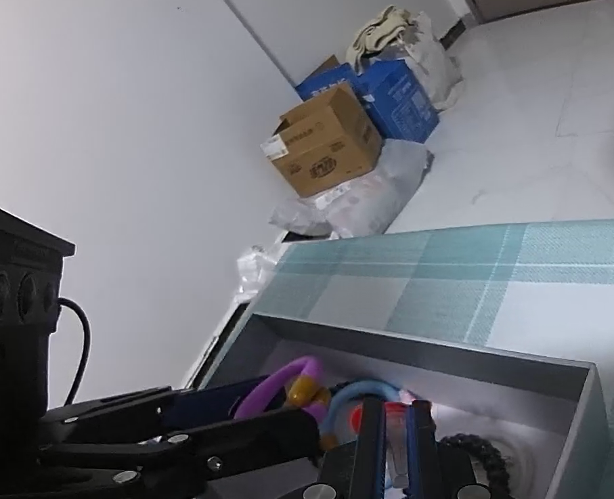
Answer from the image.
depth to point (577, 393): 101 mm
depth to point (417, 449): 86 mm
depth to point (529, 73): 1275 mm
